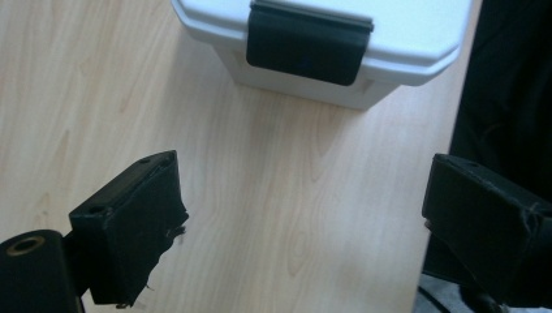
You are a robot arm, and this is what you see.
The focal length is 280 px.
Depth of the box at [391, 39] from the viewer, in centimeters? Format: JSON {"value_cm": 15.7}
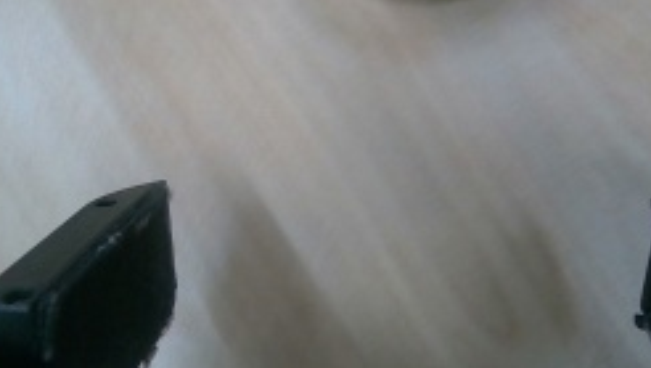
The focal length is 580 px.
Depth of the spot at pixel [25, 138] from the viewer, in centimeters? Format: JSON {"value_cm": 12.9}
